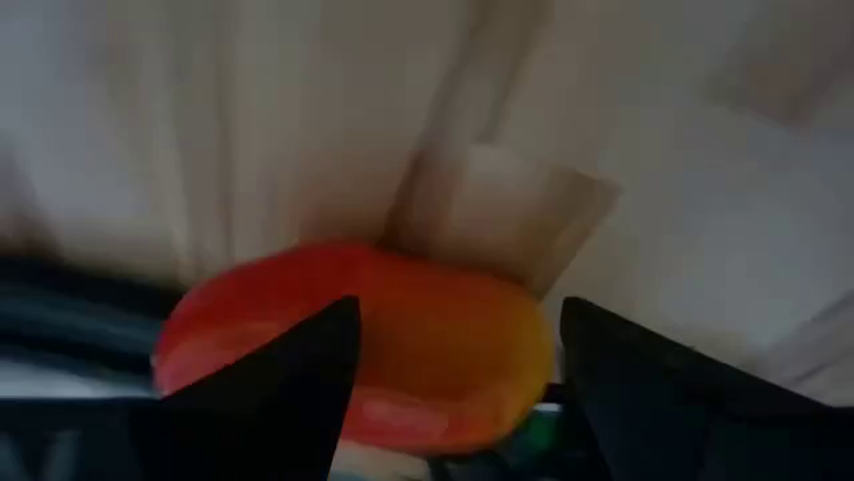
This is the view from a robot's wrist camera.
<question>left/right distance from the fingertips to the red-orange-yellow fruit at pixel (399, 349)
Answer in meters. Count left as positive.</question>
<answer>0.018</answer>
